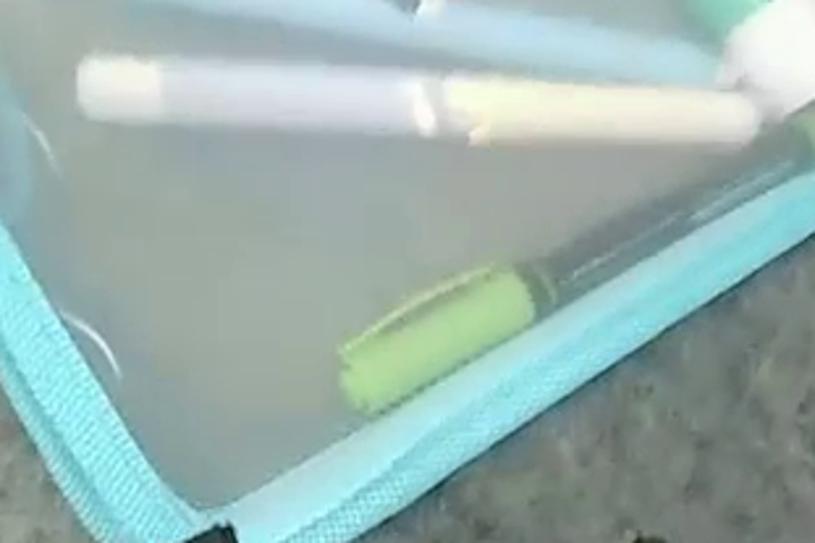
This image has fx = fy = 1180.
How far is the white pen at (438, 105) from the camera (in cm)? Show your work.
True size ~ 14.9 cm
Edge pixels: (76, 86), (765, 123)
Size in pixels = sqrt((765 - 76)**2 + (123 - 86)**2) = 690 px
Depth = focal length * true size / size in pixels = 1180 * 14.9 / 690 = 25.5 cm
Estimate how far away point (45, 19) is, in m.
0.237
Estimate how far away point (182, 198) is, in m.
0.238
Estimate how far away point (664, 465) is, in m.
0.249
